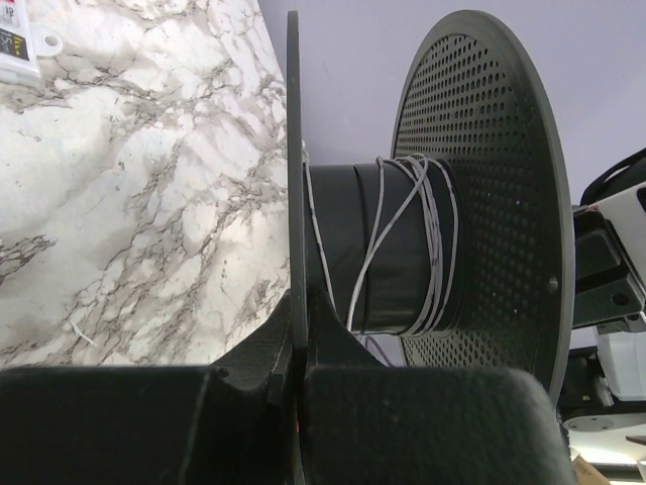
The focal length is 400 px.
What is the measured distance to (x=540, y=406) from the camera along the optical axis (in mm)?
31

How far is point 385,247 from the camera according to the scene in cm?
15.0

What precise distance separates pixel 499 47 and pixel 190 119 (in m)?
0.424

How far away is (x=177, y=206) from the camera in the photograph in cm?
43.2

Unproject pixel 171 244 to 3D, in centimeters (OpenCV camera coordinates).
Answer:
(-16.3, -0.4, 41.4)

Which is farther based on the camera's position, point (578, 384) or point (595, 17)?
point (595, 17)

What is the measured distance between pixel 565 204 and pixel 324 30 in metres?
0.753

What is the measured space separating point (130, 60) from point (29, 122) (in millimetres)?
148

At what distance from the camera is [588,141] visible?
68.5 centimetres

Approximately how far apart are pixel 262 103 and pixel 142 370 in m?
0.680

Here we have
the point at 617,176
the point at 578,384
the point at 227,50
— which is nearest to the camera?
the point at 617,176

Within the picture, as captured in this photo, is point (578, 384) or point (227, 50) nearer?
point (578, 384)

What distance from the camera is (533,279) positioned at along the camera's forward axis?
0.113 metres

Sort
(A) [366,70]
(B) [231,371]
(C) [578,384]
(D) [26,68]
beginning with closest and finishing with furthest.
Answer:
1. (B) [231,371]
2. (D) [26,68]
3. (C) [578,384]
4. (A) [366,70]

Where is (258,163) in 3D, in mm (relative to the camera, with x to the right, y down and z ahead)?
(-104, -130, 612)

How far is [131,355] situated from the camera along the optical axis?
0.347 m

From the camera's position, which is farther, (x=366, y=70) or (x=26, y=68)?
(x=366, y=70)

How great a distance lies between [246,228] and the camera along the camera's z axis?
1.802ft

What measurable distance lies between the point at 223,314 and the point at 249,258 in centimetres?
10.0

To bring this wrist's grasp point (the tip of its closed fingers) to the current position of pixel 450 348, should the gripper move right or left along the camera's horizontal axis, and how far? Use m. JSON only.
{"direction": "right", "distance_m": 0.058}

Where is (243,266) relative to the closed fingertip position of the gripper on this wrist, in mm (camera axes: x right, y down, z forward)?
(-103, 6, 377)

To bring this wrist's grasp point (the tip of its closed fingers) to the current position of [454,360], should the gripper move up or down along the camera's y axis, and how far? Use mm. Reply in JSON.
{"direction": "down", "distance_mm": 27}

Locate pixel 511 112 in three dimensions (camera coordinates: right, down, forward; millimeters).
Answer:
(57, -42, 122)

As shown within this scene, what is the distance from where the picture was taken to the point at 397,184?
0.159 m

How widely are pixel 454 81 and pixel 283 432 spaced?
15.2 cm

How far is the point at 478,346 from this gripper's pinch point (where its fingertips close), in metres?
0.065

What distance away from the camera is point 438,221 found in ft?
0.501
